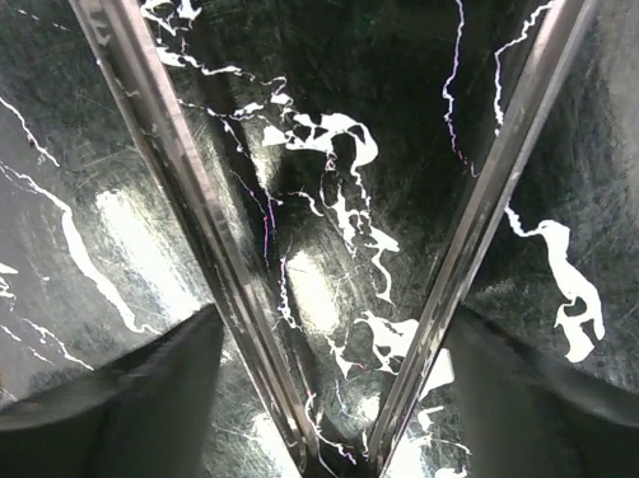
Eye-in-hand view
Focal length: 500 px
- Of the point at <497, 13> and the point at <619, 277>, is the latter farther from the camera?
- yes
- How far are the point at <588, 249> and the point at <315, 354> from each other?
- about 0.092 m
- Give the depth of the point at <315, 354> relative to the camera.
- about 0.172 m
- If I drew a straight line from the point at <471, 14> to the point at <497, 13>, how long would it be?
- about 0.006 m
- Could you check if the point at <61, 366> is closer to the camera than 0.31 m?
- yes
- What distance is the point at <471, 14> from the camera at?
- about 0.115 m
